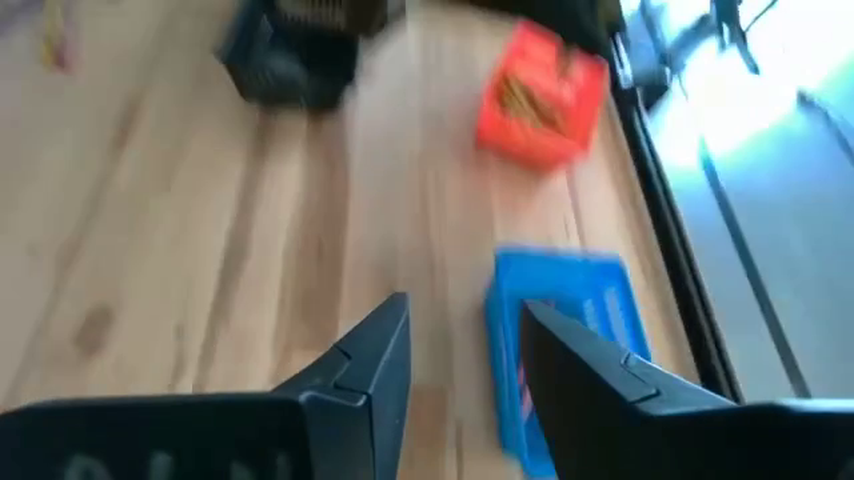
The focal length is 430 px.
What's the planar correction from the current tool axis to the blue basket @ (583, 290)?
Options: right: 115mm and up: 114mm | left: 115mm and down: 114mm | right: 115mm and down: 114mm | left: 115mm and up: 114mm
right: 115mm and down: 114mm
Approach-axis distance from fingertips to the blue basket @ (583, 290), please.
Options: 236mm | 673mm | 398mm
236mm
